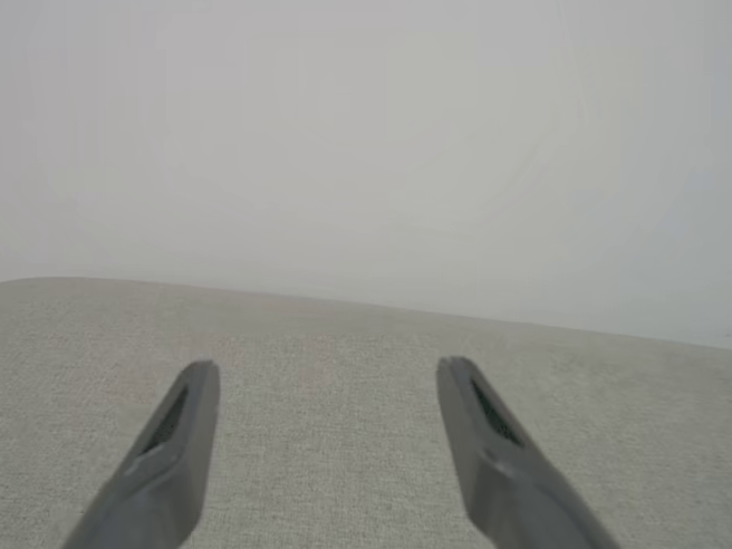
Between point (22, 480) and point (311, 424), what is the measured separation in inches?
6.37

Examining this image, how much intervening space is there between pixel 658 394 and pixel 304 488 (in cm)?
30.0

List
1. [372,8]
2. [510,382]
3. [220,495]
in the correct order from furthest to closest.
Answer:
[372,8], [510,382], [220,495]

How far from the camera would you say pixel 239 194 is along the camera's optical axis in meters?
0.662

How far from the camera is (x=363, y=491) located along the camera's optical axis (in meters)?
0.296

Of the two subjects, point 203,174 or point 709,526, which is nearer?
point 709,526

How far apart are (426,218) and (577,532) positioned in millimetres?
635

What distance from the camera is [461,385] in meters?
0.096

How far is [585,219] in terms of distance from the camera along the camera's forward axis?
71.0cm

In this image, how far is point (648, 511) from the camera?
1.022 feet

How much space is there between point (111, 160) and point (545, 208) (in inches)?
20.71

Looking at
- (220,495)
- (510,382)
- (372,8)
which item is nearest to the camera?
(220,495)

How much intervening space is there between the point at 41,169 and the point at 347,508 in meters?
0.566

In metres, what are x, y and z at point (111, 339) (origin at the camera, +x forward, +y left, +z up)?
(0.416, 0.197, -0.051)

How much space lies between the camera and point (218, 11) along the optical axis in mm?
574

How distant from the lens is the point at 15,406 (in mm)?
329

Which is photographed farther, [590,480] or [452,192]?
[452,192]

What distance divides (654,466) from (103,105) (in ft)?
2.043

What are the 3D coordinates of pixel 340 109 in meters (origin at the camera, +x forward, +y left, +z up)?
(0.630, 0.028, 0.186)

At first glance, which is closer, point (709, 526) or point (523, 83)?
point (709, 526)

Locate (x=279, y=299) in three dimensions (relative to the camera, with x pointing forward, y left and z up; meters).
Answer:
(0.527, 0.082, -0.024)

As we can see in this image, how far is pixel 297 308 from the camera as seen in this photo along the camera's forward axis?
0.506m

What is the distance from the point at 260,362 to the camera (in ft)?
1.330
